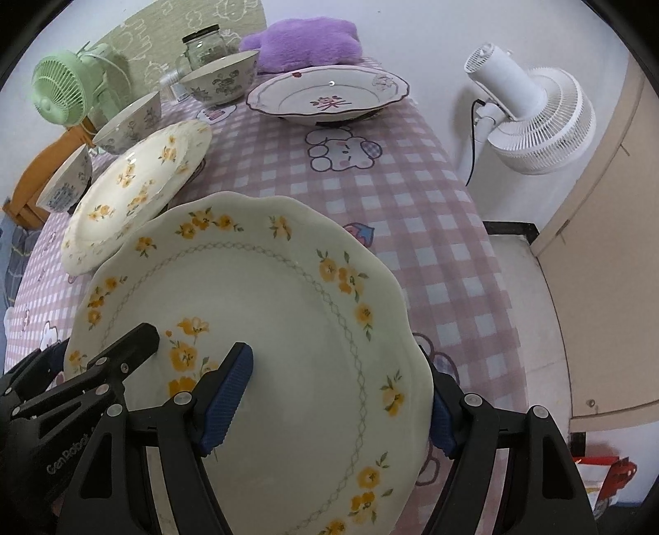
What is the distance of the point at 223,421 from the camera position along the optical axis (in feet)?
0.239

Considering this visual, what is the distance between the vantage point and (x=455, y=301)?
13.0 centimetres

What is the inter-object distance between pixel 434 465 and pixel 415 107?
335mm

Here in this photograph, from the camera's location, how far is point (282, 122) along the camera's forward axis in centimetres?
23.6

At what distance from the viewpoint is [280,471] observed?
0.091 meters

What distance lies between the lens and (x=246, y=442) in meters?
0.100

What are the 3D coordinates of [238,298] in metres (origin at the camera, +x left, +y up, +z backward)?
(0.049, -0.009, -0.133)

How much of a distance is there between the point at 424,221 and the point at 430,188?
36 mm

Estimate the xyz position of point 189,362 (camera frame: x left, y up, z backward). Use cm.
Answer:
(7.6, -4.5, -12.1)

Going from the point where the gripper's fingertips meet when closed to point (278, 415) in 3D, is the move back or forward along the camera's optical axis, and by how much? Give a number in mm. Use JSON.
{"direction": "back", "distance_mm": 24}

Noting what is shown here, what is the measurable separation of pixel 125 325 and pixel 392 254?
0.178 m

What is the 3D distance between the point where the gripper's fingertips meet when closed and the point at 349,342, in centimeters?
2.6

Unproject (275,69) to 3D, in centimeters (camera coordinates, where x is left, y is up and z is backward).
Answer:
(9.2, 38.1, -33.0)

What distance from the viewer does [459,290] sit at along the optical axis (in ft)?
0.434

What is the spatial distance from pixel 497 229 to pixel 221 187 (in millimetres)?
1156

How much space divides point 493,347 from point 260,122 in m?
0.306

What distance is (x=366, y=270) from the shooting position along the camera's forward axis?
0.104 meters

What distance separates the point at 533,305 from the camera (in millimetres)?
818

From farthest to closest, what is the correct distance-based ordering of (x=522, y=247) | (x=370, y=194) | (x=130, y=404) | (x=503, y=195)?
(x=522, y=247) → (x=503, y=195) → (x=370, y=194) → (x=130, y=404)

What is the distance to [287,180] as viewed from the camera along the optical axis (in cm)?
18.5

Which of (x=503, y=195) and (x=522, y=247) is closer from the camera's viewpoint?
(x=503, y=195)

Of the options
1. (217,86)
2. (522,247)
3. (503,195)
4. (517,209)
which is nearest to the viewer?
(217,86)

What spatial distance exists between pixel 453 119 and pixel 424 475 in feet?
2.403

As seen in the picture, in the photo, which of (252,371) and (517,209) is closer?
(252,371)

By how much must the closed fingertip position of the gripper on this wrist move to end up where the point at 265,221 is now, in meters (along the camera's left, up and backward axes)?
(0.034, 0.069, -0.001)

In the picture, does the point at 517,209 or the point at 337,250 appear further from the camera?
the point at 517,209

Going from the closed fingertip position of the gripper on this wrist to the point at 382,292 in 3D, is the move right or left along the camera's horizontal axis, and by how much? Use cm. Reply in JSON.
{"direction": "right", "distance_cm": 2.1}
